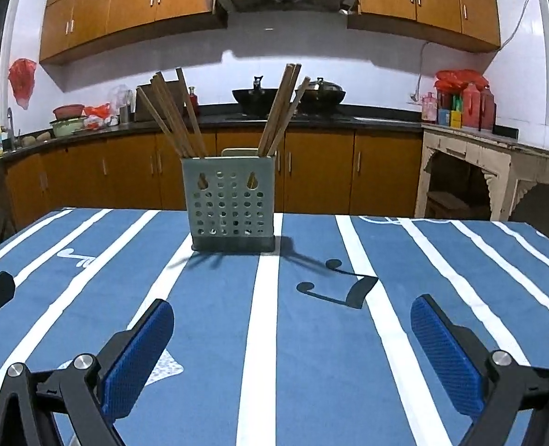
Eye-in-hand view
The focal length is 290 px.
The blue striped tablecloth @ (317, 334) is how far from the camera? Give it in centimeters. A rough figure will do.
The depth is 27 centimeters.
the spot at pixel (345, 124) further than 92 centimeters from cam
Yes
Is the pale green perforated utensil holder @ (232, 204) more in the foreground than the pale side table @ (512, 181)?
Yes
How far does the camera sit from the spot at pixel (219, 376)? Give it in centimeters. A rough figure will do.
About 22 centimeters.
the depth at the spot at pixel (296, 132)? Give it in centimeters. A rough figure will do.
Somewhere near 149 centimeters.
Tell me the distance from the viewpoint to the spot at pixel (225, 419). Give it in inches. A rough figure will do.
Depth: 7 inches.
